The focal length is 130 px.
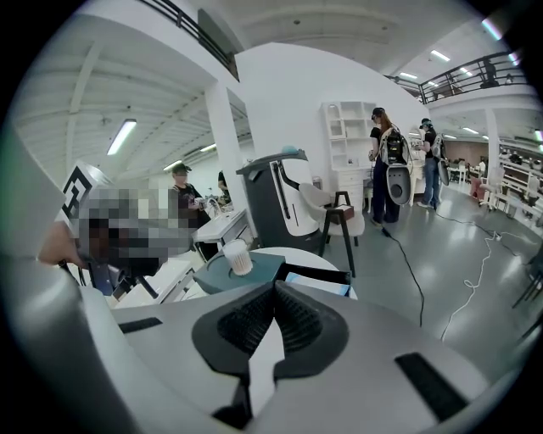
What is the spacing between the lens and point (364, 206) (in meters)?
2.149

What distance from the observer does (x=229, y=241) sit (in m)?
1.381

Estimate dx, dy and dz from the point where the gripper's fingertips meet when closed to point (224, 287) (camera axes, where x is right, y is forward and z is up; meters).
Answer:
(-0.116, 0.179, -0.118)

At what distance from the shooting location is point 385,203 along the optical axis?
4.946 feet

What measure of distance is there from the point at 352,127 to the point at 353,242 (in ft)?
6.683

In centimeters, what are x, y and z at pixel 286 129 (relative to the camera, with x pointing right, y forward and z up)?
(23.5, 213.4, 169.8)

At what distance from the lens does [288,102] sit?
1912 mm

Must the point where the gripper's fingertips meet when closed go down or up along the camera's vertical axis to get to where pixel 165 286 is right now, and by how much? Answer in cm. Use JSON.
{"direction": "down", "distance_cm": 39.8}

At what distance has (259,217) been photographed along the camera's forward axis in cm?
138.0

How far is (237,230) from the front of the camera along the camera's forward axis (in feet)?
5.169

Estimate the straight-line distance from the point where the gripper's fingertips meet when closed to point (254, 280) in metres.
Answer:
0.216

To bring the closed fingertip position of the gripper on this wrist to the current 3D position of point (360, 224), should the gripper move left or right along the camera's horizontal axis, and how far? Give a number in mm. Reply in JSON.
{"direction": "right", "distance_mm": 721}

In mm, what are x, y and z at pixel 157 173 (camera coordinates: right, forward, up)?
(-4680, 3966, 1844)

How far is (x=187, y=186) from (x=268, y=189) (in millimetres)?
1030

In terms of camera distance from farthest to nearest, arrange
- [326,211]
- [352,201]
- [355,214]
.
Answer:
[352,201]
[355,214]
[326,211]

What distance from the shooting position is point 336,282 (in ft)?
0.983

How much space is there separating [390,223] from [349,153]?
55.30 inches

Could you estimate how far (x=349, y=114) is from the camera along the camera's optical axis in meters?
1.717

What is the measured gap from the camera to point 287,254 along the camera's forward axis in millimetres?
476

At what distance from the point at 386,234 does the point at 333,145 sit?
1694 mm

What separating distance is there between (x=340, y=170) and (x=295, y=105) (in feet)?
4.919

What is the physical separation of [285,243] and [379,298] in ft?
3.417

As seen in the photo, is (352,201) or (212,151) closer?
(352,201)

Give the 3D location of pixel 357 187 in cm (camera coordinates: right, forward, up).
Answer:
(134.0, 182.1, 50.3)

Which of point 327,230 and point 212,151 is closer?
point 327,230

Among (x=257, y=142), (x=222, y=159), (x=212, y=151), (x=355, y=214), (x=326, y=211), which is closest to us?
(x=326, y=211)

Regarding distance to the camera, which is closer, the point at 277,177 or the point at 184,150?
the point at 277,177
